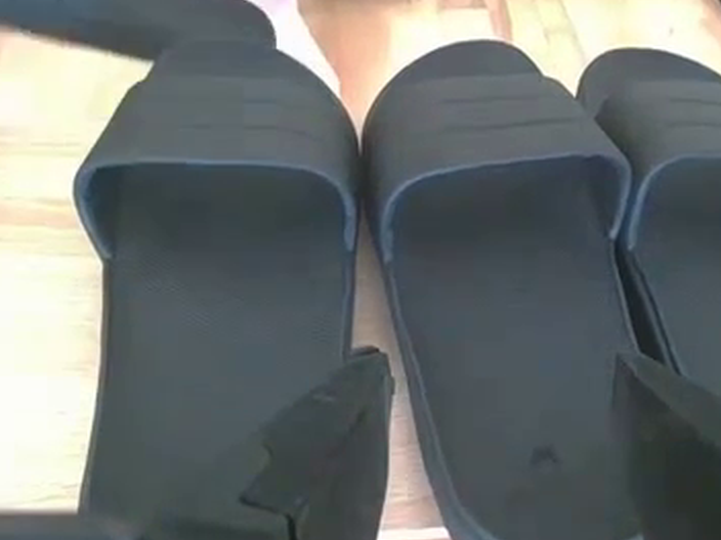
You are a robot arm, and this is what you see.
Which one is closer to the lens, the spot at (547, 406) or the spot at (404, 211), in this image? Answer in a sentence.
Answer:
Pretty sure it's the spot at (547, 406).
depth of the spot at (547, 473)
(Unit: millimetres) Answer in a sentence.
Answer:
It's 193 mm away.
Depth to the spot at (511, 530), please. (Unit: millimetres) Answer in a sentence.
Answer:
Its depth is about 182 mm.
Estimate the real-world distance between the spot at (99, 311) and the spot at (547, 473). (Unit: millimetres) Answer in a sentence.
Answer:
The distance is about 181 mm.
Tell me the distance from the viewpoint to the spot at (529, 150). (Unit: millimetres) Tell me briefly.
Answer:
227 mm or so.
